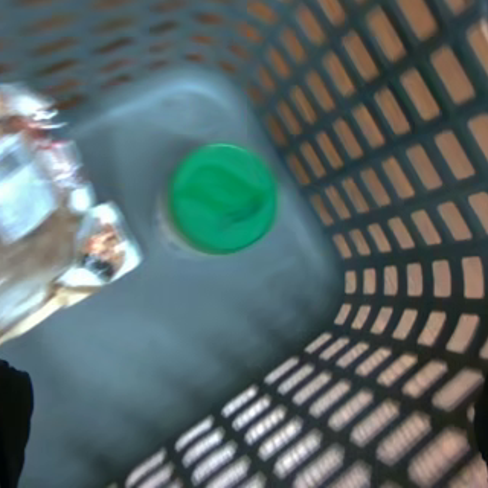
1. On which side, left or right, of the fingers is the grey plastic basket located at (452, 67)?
Right.
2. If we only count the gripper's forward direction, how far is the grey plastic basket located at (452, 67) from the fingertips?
16.2 cm.
